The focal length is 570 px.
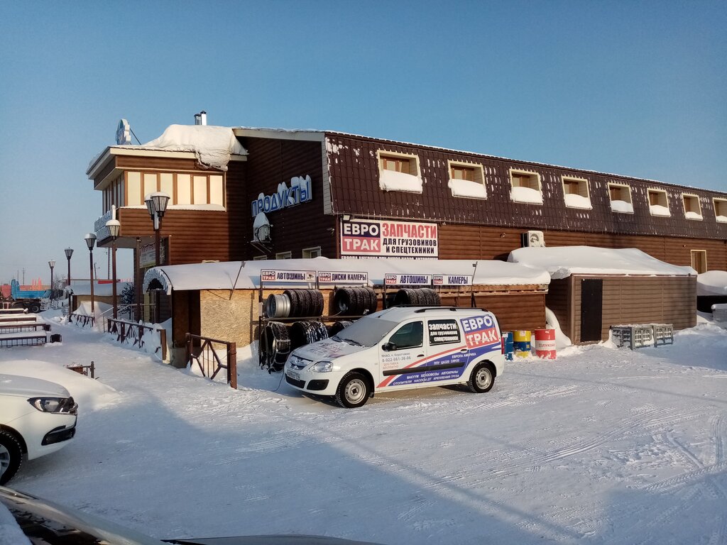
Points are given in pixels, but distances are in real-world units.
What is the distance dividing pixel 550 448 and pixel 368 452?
2431 millimetres

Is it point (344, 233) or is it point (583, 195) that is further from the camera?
point (583, 195)

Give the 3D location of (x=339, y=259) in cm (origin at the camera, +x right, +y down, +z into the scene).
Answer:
(-81, -45, 1933)

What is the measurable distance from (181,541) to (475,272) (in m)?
17.2

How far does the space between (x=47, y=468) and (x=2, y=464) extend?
0.73 m

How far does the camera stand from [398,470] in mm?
6656

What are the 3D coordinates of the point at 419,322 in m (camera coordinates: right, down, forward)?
(1.13, 1.01, 11.46)

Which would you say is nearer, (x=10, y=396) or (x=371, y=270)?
(x=10, y=396)

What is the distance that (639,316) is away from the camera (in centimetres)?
2258

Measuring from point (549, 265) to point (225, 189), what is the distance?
14.2m

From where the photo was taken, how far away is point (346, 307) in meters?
16.0

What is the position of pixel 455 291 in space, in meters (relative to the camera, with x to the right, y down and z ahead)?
(3.00, 0.61, 18.59)

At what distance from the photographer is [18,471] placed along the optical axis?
6.59 m

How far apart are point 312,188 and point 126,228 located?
8.29m

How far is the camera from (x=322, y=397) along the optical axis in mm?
11117

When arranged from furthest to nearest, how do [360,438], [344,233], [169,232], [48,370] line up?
[169,232], [344,233], [48,370], [360,438]

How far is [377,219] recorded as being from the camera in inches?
813

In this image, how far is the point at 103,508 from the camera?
546 centimetres

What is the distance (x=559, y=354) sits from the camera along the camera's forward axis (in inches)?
729

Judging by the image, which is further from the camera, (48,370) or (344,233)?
(344,233)

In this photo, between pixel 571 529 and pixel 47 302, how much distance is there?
6398 cm

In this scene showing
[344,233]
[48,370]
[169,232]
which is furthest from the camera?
[169,232]

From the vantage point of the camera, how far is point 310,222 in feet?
69.6
